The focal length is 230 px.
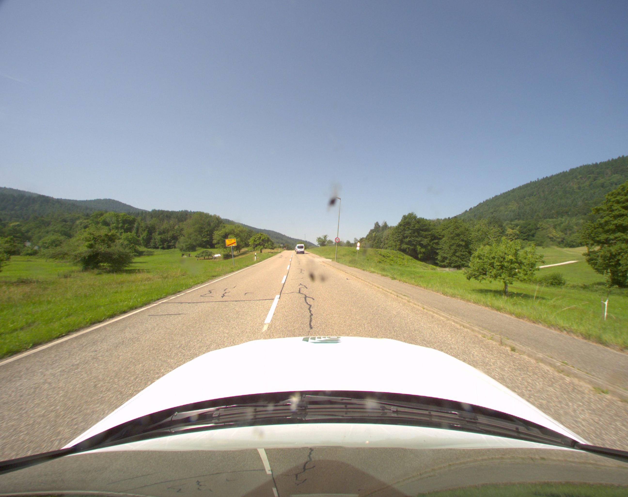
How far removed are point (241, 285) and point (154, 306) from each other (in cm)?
391

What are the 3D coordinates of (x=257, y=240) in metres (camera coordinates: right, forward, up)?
(-17.73, 68.97, 1.95)

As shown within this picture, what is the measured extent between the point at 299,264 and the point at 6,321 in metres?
18.4

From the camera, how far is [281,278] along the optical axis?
12405 mm

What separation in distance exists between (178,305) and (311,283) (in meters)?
5.29

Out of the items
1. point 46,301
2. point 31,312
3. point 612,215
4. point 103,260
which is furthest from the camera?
point 103,260

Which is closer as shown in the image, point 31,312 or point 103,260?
point 31,312

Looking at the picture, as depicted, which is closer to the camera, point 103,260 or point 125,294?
point 125,294

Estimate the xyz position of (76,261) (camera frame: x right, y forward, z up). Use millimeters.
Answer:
(-46426, 45067, -2754)

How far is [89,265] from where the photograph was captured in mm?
41487

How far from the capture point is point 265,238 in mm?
68183

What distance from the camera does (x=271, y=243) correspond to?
6801 cm

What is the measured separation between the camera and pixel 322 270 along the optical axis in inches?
643

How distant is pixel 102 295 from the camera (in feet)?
27.5

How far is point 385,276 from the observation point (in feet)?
40.8

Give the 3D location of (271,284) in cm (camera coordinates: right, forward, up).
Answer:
(-208, 1051, -163)

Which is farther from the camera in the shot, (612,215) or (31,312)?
(612,215)

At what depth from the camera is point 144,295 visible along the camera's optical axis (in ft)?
27.5

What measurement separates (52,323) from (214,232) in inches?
3030

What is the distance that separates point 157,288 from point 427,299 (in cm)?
962

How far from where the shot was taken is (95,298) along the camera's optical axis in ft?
26.4

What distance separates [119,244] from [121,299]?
46.5 meters

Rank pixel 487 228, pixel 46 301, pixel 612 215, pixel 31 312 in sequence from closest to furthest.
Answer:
pixel 31 312 → pixel 46 301 → pixel 612 215 → pixel 487 228
